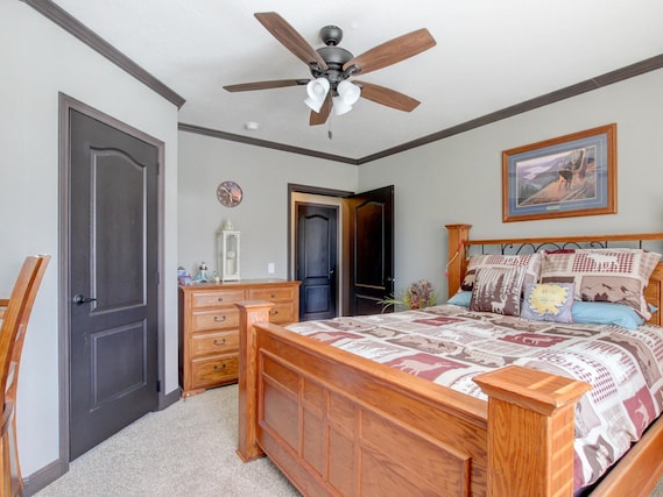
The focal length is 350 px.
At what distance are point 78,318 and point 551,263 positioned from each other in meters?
3.10

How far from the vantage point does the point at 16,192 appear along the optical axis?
1784 mm

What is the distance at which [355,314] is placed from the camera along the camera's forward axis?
469 centimetres

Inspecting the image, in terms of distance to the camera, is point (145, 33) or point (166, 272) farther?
point (166, 272)

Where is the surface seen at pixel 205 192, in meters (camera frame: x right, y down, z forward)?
(-1.33, -0.59, 3.72)

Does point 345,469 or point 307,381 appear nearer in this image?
point 345,469

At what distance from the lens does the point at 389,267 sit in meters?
4.15

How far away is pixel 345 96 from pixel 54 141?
1645 mm

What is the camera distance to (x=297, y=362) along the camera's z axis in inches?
65.8

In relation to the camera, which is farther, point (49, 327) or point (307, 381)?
point (49, 327)

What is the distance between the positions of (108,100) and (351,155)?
298 centimetres

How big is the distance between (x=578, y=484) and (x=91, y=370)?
253 cm

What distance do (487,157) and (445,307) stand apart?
155 cm

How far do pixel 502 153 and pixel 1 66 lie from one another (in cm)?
350

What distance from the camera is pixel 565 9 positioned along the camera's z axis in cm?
187

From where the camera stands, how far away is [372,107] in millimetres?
3171

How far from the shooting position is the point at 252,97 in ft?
9.72

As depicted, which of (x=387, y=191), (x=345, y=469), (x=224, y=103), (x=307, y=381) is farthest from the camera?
(x=387, y=191)

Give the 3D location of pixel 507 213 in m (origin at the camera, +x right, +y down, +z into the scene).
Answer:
(1.59, -0.32, 3.13)

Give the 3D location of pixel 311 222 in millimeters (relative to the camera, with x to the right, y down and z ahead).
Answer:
(-276, -362, 4917)

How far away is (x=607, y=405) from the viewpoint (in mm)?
1210

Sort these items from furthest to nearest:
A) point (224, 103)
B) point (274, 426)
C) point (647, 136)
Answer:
1. point (224, 103)
2. point (647, 136)
3. point (274, 426)

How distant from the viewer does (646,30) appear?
6.66 feet
